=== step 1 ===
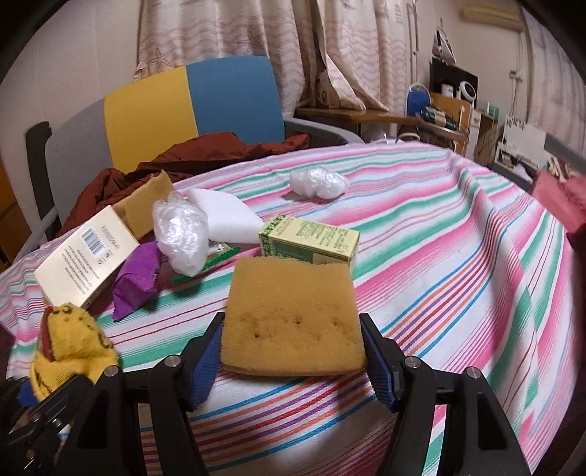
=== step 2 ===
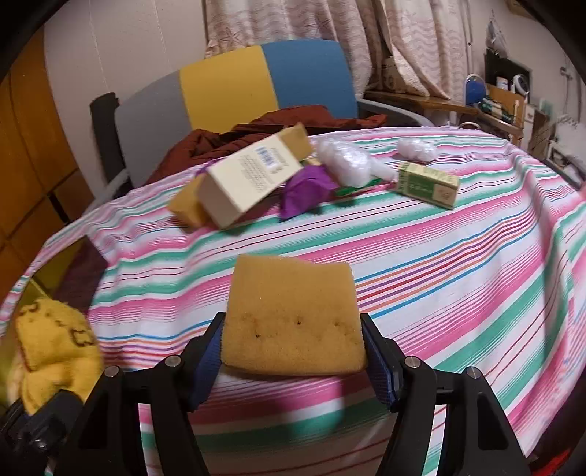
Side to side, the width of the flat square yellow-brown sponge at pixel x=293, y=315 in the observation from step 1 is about 6.3 centimetres.
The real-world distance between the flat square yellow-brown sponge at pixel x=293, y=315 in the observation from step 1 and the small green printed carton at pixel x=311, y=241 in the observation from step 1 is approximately 6.6 centimetres.
